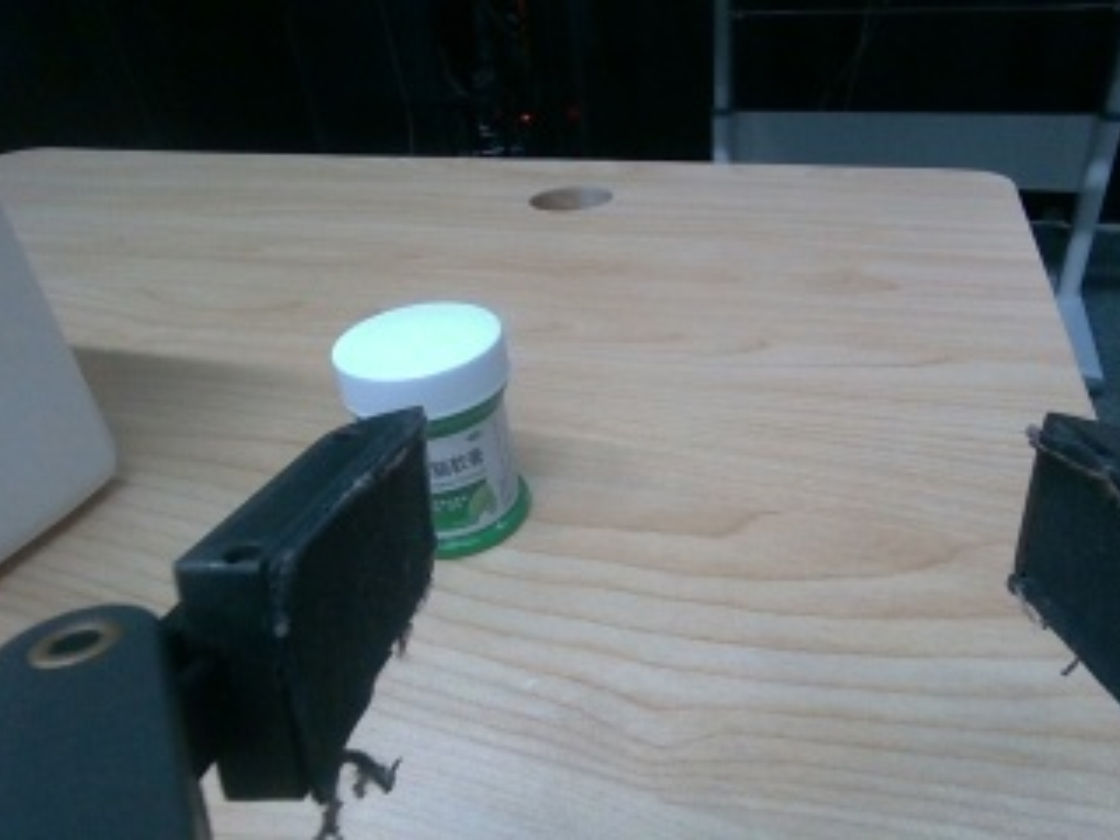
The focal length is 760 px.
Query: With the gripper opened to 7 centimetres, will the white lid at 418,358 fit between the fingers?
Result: Yes
